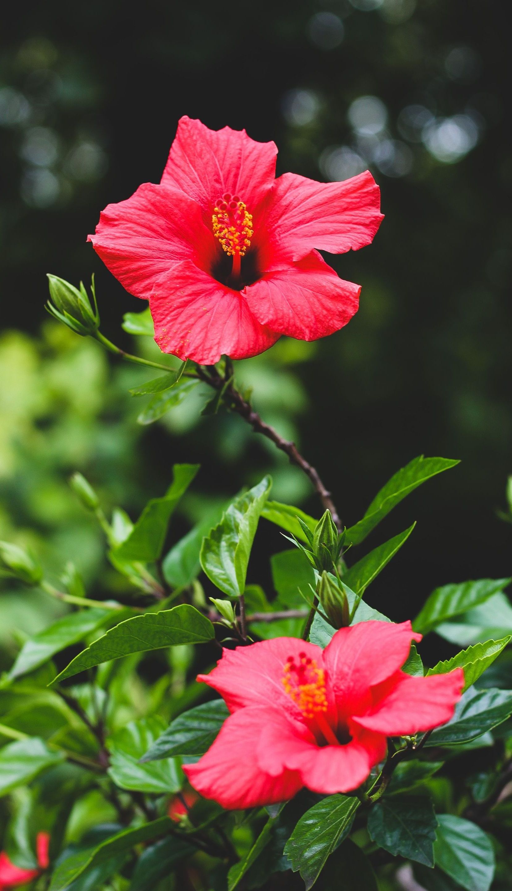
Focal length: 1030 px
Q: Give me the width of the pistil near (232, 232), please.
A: about 1.6cm
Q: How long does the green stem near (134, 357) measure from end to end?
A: about 4.7cm
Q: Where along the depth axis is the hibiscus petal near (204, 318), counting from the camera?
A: about 39.7cm
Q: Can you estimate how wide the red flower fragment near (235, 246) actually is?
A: about 11.3cm
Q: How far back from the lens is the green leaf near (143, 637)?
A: about 39.8cm
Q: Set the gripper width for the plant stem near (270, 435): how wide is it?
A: about 0.5cm
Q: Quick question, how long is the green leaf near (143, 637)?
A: about 6.4cm
